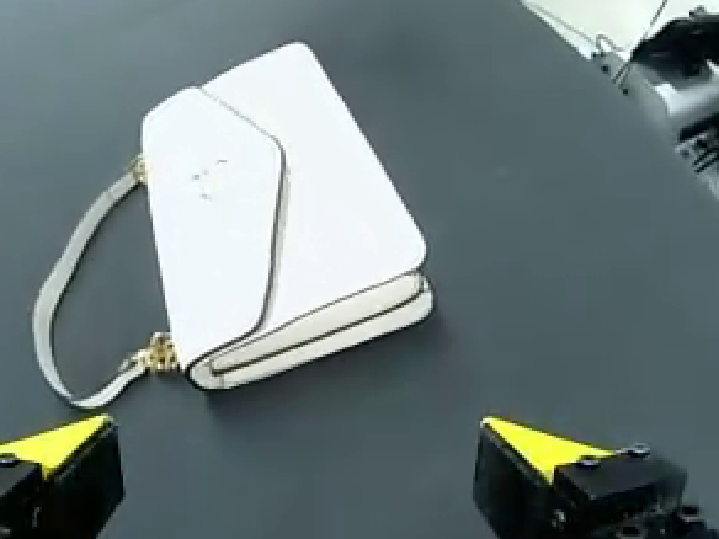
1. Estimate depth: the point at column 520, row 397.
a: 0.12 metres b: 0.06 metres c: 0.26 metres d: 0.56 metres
c
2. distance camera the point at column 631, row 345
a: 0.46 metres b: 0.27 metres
b
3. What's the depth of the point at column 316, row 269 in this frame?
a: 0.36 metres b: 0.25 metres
b
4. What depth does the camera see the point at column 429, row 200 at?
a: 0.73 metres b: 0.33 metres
b
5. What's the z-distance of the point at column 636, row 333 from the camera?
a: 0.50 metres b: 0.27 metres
b
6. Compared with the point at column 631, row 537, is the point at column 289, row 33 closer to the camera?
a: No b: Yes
a
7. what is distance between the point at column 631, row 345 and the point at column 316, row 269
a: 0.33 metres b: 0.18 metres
b
